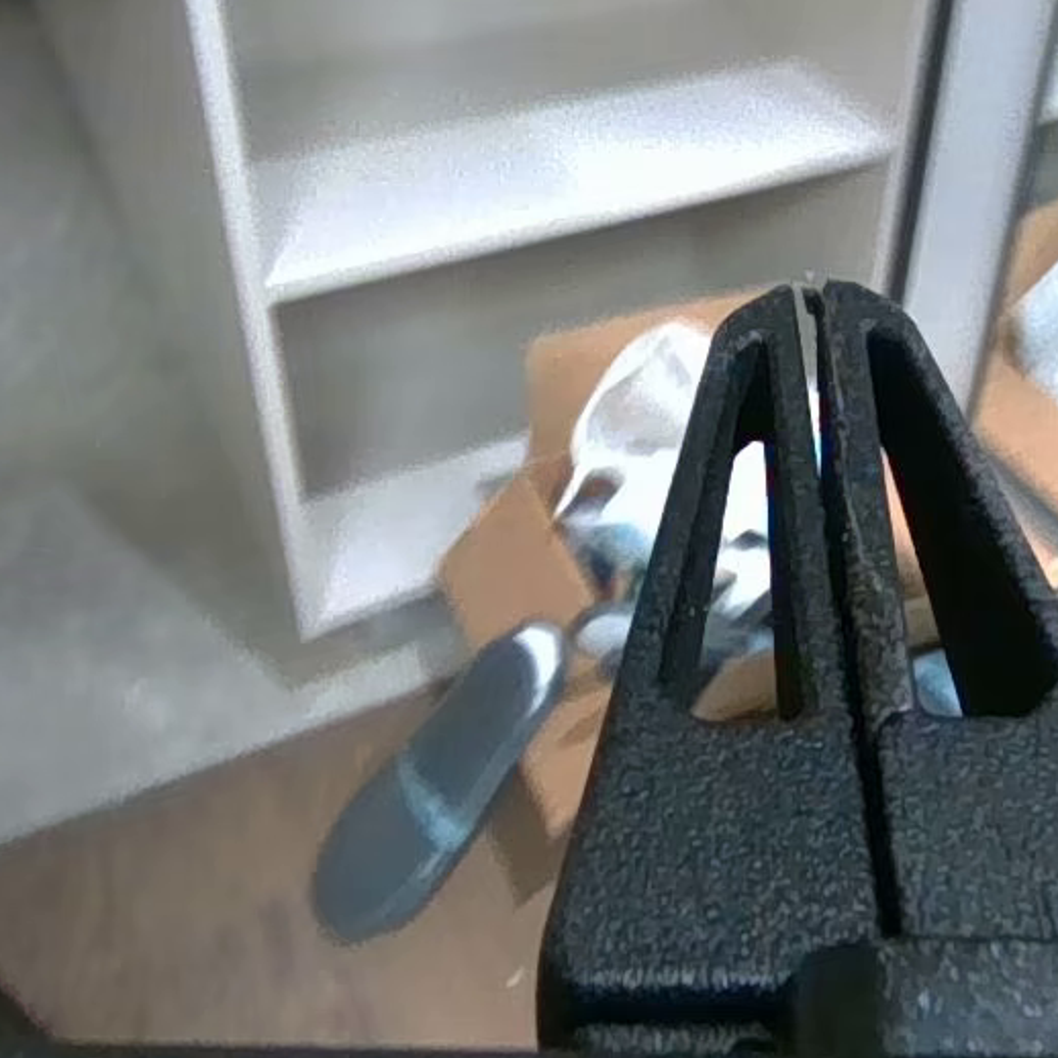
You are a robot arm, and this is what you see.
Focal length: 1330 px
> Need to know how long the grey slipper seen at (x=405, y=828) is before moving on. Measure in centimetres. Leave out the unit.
28.1
